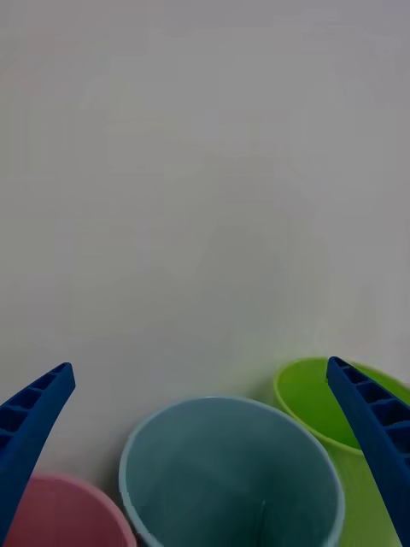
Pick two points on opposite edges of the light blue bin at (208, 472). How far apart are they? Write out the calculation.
Real size ≈ 16.4 cm
Opposite edges: (120, 472), (335, 472)
Size in the image = 335 - 120 = 215 px
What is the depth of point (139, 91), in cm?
23.6
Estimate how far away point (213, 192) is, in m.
0.298
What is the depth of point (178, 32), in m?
0.240
